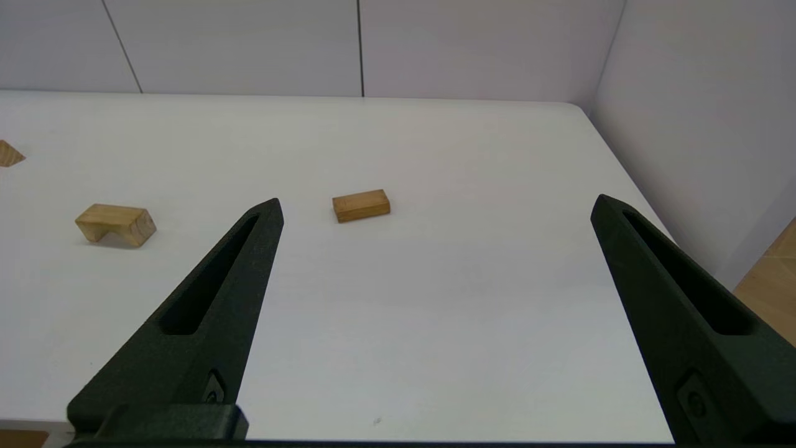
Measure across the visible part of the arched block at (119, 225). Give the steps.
Actual size ≈ 8.3 cm
Endpoints: (75, 221), (155, 229)
Size in the image = √((155 - 75)² + (229 - 221)²) = 80 px
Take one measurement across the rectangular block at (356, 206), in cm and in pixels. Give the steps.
Actual size ≈ 6.2 cm
Endpoints: (334, 211), (388, 200)
Size in the image = √((388 - 334)² + (211 - 200)²) = 55 px
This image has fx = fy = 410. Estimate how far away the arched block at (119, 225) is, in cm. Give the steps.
Depth = focal length × actual size / size in the image = 410 × 8.3 / 80 = 42.5 cm
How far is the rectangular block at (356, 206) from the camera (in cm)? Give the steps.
Depth = focal length × actual size / size in the image = 410 × 6.2 / 55 = 46.2 cm
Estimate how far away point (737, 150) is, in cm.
38.6
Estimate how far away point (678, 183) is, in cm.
46.4
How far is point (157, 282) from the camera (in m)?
0.383
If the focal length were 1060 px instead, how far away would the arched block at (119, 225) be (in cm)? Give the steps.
Depth = focal length × actual size / size in the image = 1060 × 8.3 / 80 = 110.0 cm
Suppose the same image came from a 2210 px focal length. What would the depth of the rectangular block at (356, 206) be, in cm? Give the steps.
Depth = focal length × actual size / size in the image = 2210 × 6.2 / 55 = 249.1 cm
